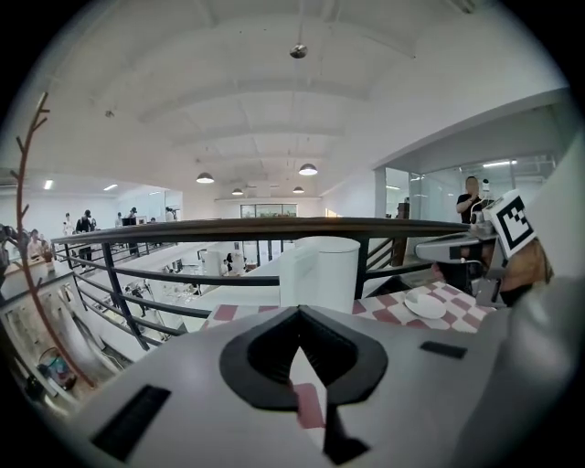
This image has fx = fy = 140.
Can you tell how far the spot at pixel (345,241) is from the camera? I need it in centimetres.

Seen from the camera, the spot at pixel (345,241) lies at a depth of 28 cm.

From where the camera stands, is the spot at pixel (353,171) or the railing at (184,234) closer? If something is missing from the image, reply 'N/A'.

The spot at pixel (353,171) and the railing at (184,234) differ in depth, and the closer of them is the railing at (184,234).

